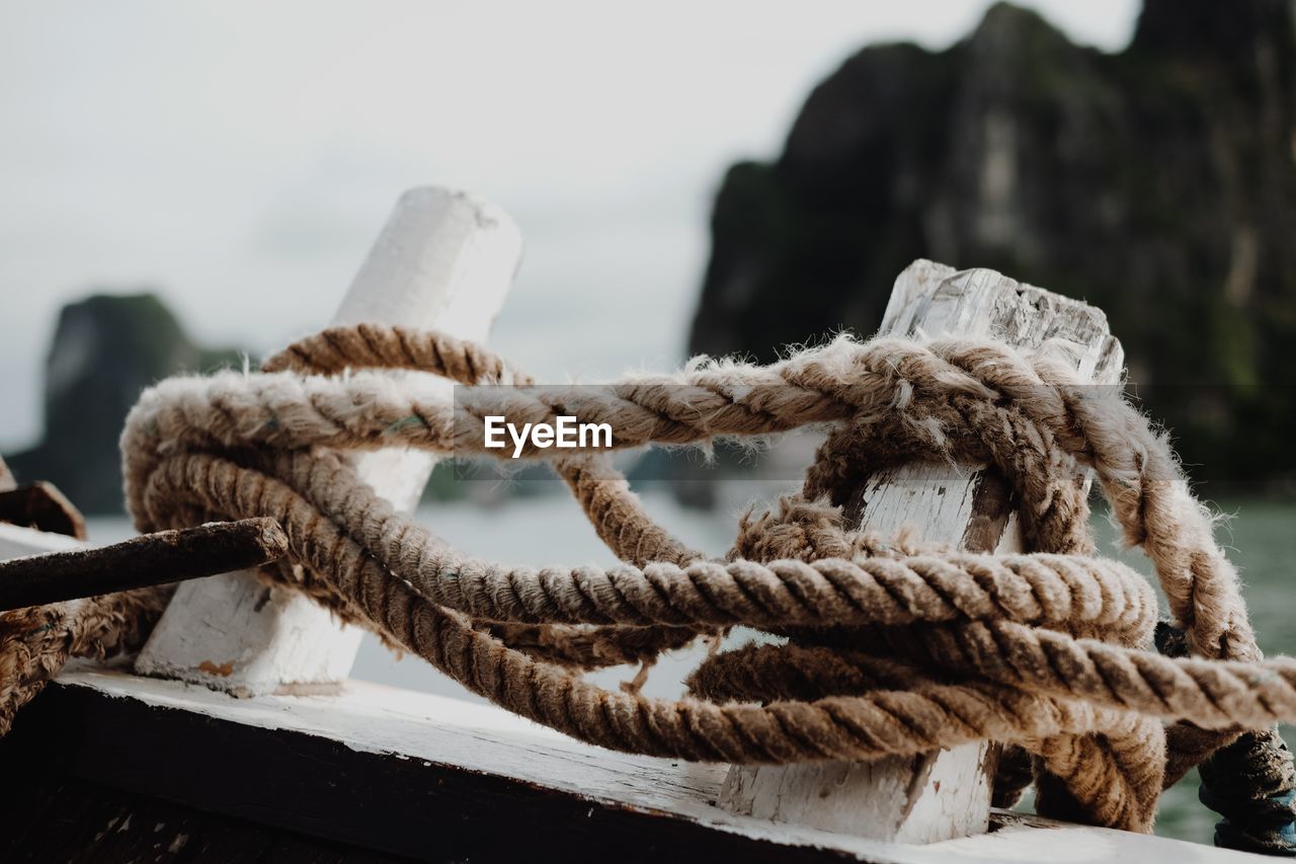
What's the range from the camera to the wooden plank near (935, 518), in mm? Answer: In this image, the depth of the wooden plank near (935, 518) is roughly 660 millimetres.
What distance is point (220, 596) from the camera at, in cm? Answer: The estimated depth of point (220, 596) from the camera is 79.7 centimetres.
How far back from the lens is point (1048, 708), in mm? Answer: Point (1048, 708) sits 597 millimetres from the camera.
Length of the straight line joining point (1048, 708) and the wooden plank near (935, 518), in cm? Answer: The direct distance between point (1048, 708) and the wooden plank near (935, 518) works out to 10.8 centimetres.
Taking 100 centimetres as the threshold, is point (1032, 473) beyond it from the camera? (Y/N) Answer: N
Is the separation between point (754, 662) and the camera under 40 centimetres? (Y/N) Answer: N
